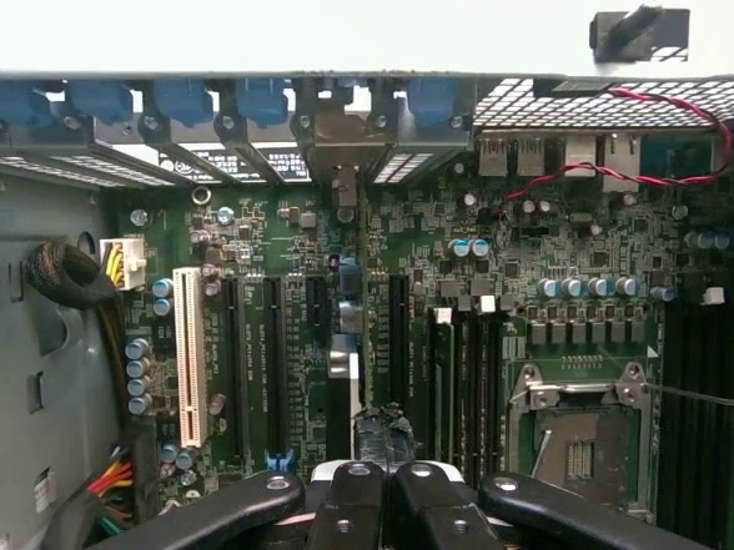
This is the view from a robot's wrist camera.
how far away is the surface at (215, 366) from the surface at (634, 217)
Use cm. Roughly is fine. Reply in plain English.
22 cm
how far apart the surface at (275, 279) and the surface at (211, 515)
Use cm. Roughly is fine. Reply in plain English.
About 16 cm apart.
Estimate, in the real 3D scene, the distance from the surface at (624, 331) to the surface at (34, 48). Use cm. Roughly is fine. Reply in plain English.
Close to 26 cm.
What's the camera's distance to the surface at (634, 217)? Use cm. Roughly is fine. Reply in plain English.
25 cm from the camera.
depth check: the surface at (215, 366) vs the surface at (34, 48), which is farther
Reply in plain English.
The surface at (215, 366), it's more distant.
